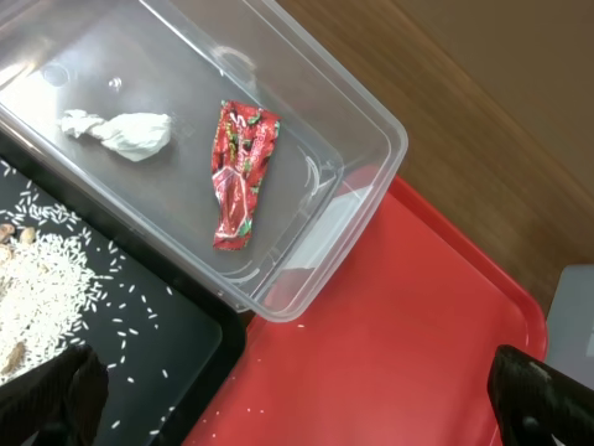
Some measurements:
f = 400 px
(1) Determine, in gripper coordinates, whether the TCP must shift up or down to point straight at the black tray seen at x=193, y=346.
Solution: Down.
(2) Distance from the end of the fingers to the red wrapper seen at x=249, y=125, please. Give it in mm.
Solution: 298 millimeters.
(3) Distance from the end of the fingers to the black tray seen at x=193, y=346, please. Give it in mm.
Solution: 246 millimeters.
